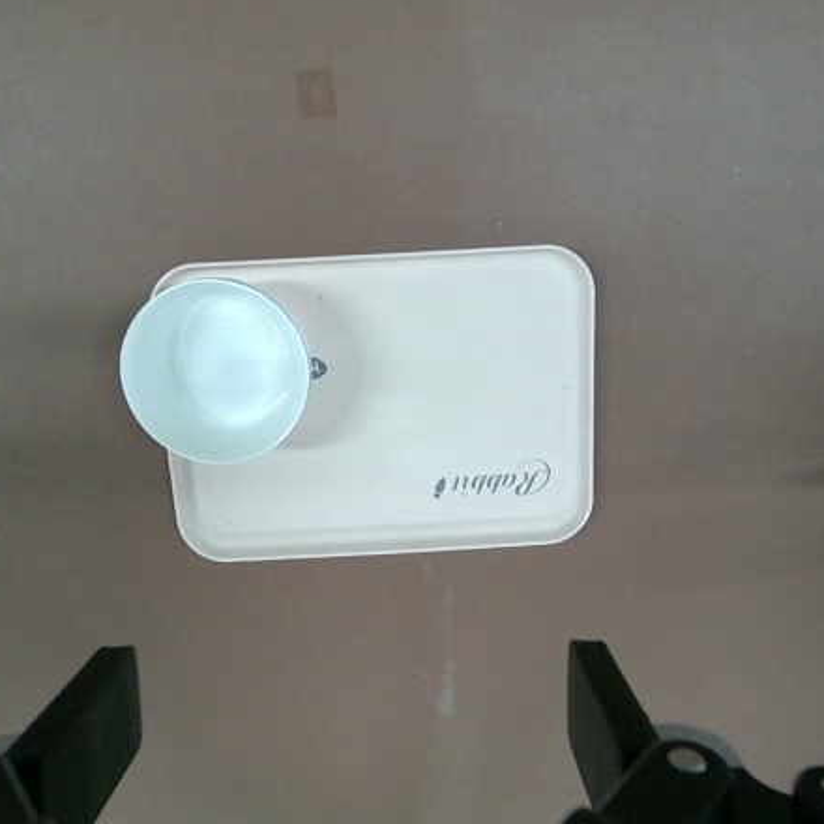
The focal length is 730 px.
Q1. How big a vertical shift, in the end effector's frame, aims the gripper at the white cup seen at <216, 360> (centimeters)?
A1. 4.8 up

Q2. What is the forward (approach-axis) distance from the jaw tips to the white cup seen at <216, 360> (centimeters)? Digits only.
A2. 33.6

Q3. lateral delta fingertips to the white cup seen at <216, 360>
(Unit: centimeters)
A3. 11.8 to the left

